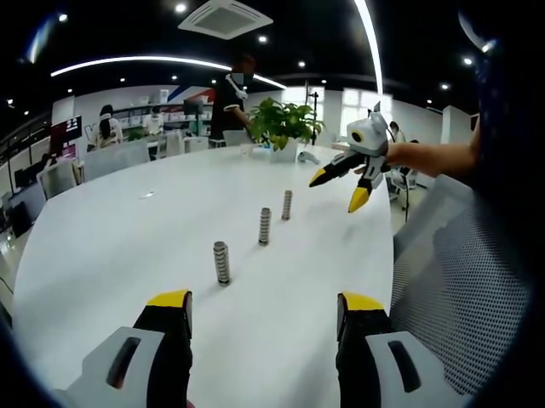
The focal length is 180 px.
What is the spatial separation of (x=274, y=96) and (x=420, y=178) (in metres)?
5.143

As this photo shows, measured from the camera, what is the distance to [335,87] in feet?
13.212

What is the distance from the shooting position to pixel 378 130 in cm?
26.6

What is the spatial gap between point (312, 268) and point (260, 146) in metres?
1.283

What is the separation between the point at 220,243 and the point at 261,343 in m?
0.109

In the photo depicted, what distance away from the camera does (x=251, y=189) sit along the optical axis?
19.44 inches

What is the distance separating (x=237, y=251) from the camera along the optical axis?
0.256 metres

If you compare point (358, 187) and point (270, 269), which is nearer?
point (270, 269)

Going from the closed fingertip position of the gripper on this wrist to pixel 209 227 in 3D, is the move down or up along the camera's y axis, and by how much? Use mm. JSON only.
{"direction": "up", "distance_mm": 29}

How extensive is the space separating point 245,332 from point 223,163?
2.502ft

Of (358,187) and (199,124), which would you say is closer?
(358,187)

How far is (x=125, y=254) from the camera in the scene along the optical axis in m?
0.212

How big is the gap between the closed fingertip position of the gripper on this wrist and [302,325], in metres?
0.075

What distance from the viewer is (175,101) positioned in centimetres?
357.4

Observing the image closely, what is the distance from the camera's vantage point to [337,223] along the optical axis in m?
0.345

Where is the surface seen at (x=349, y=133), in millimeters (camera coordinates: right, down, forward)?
(159, -155, 311)

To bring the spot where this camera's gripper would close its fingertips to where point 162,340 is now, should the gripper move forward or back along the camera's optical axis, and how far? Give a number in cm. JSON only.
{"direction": "back", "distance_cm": 6.5}

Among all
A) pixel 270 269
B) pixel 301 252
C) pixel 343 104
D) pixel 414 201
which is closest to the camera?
pixel 270 269

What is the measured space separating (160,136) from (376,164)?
2.940 m

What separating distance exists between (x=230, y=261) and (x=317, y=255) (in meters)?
0.126

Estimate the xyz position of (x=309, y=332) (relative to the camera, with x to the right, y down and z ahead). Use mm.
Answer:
(39, 121, 145)

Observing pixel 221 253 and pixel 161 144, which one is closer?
pixel 221 253

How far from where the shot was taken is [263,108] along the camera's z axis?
774mm

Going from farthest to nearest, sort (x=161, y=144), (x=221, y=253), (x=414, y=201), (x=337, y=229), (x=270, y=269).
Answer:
(x=414, y=201) → (x=161, y=144) → (x=337, y=229) → (x=270, y=269) → (x=221, y=253)

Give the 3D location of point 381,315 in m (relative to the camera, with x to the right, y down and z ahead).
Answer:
(0.059, 0.056, 0.070)

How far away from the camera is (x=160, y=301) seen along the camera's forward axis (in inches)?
3.14

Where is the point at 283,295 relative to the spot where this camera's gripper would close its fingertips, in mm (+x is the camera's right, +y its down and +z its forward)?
(12, 38, 74)
